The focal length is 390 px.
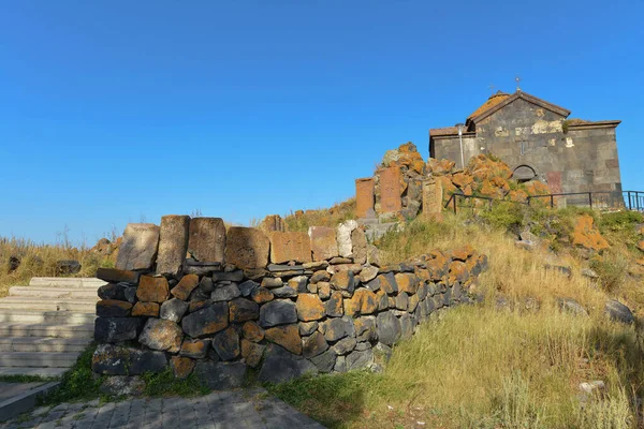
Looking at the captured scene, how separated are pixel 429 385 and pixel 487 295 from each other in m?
3.71

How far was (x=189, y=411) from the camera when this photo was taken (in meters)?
3.57

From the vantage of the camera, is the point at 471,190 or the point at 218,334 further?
the point at 471,190

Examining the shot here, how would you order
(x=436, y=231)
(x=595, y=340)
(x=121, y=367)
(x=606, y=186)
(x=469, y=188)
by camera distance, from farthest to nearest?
(x=606, y=186), (x=469, y=188), (x=436, y=231), (x=595, y=340), (x=121, y=367)

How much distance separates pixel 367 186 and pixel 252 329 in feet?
31.9

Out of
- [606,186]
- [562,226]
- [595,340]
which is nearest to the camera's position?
[595,340]

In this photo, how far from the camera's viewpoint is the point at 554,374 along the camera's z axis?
441cm

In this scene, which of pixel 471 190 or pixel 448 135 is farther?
pixel 448 135

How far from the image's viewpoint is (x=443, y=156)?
22281 millimetres

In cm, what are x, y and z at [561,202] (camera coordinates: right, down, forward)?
(1200, -62, 1966)

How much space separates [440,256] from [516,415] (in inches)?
151

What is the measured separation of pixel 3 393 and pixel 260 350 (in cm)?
246

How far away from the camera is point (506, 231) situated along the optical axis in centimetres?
1162

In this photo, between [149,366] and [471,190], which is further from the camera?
[471,190]

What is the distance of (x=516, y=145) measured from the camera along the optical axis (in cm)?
2189

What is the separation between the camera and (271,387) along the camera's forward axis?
13.4 feet

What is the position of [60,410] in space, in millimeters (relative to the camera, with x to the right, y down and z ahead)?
(-2402, 1801, 3611)

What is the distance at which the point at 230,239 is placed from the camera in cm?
438

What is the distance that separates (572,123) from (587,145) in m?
1.39

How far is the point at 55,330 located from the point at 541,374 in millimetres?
5910

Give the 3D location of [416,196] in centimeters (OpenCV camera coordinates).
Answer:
(338, -63, 1398)

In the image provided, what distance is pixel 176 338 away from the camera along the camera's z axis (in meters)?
4.07

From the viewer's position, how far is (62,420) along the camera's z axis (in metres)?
3.39
